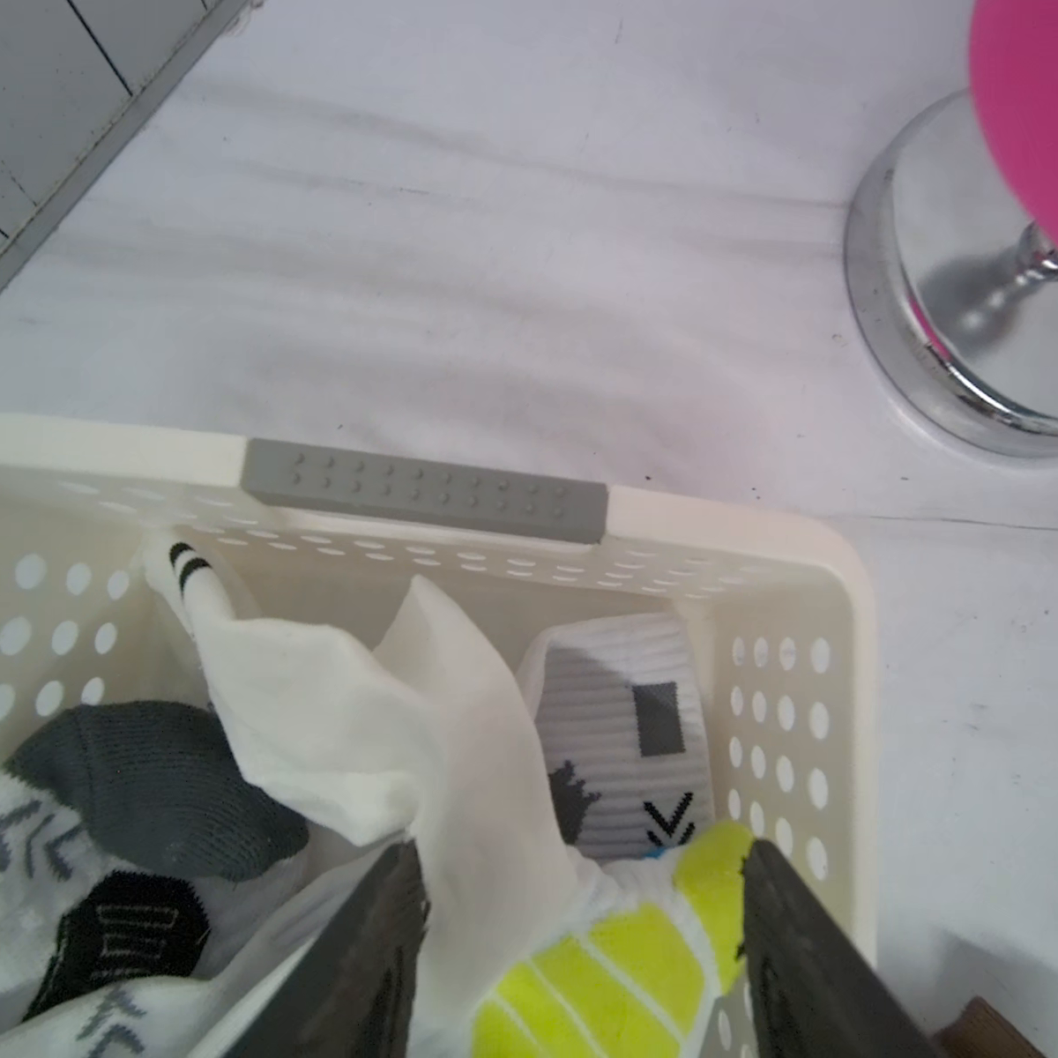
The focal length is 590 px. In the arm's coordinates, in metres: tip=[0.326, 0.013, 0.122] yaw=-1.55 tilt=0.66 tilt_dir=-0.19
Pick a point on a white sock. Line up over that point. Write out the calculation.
White sock: pixel (605, 674)
Spot straight below the gripper: (510, 748)
Offset right in the picture ≈ 0.027 m
Offset up in the picture ≈ 0.023 m
Picture right, in the arm's axes = (cos(yaw), sin(yaw)) = (cos(-1.55), sin(-1.55)) = (0.021, -1.000)
Picture up, in the arm's axes = (-sin(yaw), cos(yaw)) = (1.000, 0.021)
Move = offset right * picture right + offset up * picture up = 0.027 * (0.021, -1.000) + 0.023 * (1.000, 0.021) = (0.024, -0.027) m
Target = tip + move = (0.326, 0.013) + (0.024, -0.027) = (0.350, -0.014) m
Length of the move = sqrt(0.024^2 + (-0.027)^2) = 0.036 m
Lined up before the move (within 0.02 m)? 0.036 >= 0.02, so no
